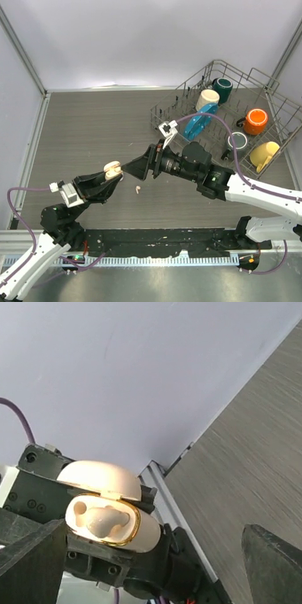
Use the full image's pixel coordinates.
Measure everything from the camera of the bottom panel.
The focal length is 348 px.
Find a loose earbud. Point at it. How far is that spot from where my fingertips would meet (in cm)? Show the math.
Where the fingertips would meet: pixel (153, 531), depth ~ 14.9 cm
Loose earbud: pixel (103, 520), depth ~ 16.1 cm
Forward = object depth - fingertip depth = 16.1 - 14.9 = 1.2 cm
Right of the fingertips ~ -2.4 cm
Down from the fingertips ~ -0.4 cm
Straight-line distance = sqrt(forward**2 + right**2 + down**2) = sqrt(1.2**2 + (-2.4)**2 + (-0.4)**2) = 2.7 cm
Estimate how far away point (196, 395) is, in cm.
69.6
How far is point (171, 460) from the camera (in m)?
0.766
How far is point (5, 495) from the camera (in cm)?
25.4
